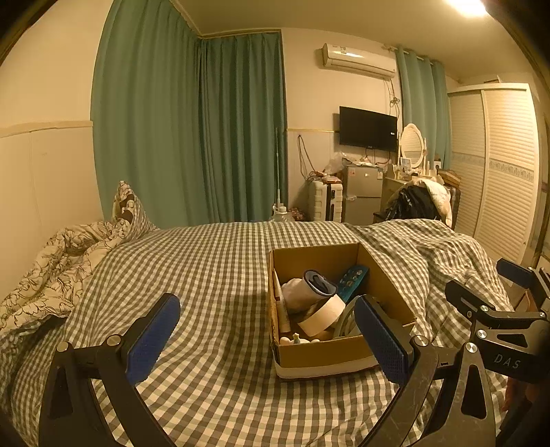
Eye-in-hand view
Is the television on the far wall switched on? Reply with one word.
No
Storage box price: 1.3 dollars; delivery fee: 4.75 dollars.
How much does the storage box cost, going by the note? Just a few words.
1.3 dollars
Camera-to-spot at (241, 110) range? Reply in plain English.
Its depth is about 203.1 centimetres.
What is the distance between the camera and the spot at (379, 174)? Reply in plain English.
Looks like 184.7 centimetres.
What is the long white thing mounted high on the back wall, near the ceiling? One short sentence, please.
It is an air conditioner.
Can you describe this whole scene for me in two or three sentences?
A bedroom is seen over a bed with a dark and light checked cover, on which sits an open cardboard box holding assorted items. Behind it are long green curtains, a wall-mounted air conditioner, a dark television and a white louvered wardrobe. Dark gripper jaws with blue pads reach in from the bottom and right edges.
